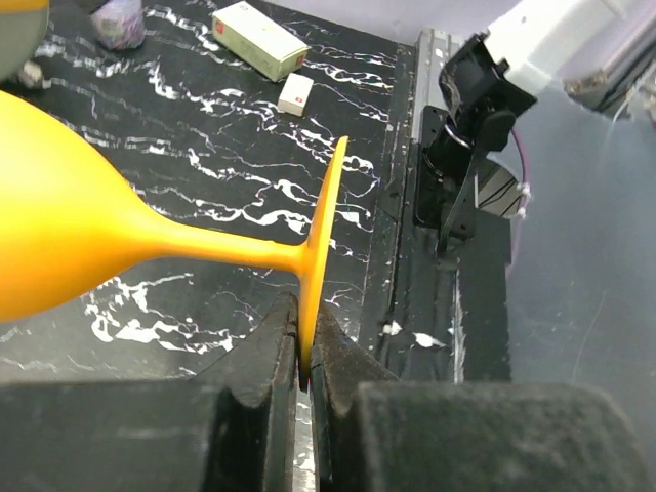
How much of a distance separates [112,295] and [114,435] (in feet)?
1.21

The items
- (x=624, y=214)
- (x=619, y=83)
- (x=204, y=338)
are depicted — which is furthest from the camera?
(x=619, y=83)

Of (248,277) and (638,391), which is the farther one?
(638,391)

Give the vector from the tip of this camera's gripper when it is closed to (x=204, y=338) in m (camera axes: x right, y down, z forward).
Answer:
(-0.093, 0.057, 0.211)

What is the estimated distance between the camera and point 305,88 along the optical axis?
0.54 metres

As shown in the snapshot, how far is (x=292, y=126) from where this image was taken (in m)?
0.52

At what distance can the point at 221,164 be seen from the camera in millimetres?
463

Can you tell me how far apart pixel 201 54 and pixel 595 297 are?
0.54 m

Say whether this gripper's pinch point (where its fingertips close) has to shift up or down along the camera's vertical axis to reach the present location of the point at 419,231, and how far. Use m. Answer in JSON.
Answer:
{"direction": "up", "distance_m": 0.035}

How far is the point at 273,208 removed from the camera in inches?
17.70

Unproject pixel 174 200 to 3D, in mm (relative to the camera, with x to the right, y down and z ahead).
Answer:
(-149, -44, 425)

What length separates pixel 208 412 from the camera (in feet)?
0.12

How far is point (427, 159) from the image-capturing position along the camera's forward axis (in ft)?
1.72

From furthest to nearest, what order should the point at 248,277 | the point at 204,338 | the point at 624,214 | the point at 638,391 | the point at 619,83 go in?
the point at 619,83 → the point at 624,214 → the point at 638,391 → the point at 248,277 → the point at 204,338

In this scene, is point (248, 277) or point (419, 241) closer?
point (248, 277)

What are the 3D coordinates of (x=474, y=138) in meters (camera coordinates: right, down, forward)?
(0.147, -0.108, 0.454)

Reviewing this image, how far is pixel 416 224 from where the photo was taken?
0.49 metres

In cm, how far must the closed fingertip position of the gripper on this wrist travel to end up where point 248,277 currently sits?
26.0

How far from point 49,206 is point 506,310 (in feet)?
1.41

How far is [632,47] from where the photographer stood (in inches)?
25.37

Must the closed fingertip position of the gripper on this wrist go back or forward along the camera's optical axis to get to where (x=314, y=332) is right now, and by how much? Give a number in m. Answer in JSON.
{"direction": "back", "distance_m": 0.042}

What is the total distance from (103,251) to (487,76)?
0.39 meters

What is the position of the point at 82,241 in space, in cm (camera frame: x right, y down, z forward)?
(-6.9, -0.1, 12.1)

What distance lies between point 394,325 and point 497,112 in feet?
0.73

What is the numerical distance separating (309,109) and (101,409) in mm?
542

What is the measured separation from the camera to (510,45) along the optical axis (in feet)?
1.31
